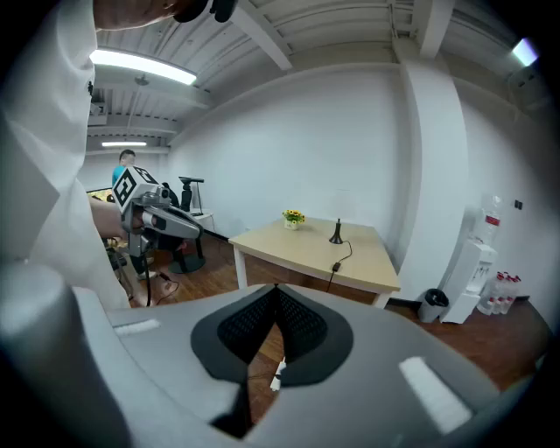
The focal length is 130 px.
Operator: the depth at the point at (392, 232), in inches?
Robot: Roughly 44.8in
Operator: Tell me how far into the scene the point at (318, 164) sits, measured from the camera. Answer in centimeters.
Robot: Roughly 137.4cm
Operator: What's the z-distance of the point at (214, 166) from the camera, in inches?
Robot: Roughly 88.1in
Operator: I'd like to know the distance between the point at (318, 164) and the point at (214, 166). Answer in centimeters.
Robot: Roughly 192.0cm
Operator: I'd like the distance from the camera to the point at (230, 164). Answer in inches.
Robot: Roughly 79.6in
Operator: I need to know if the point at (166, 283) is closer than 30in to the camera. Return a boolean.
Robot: False
